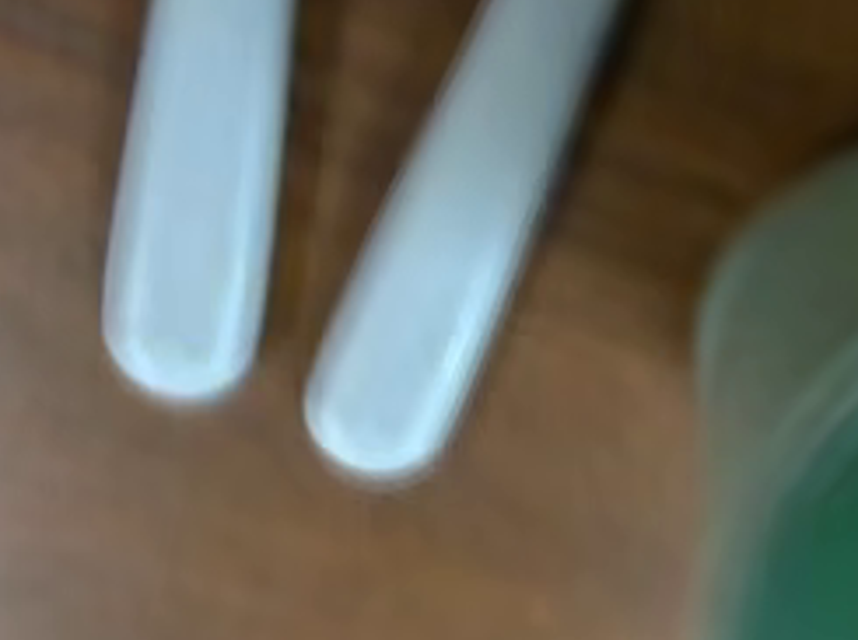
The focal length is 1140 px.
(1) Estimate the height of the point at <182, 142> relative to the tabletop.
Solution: Measured up from the tabletop, the point at <182, 142> is at 0 millimeters.
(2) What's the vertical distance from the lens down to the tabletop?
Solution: The lens's height over the tabletop is 161 millimeters.
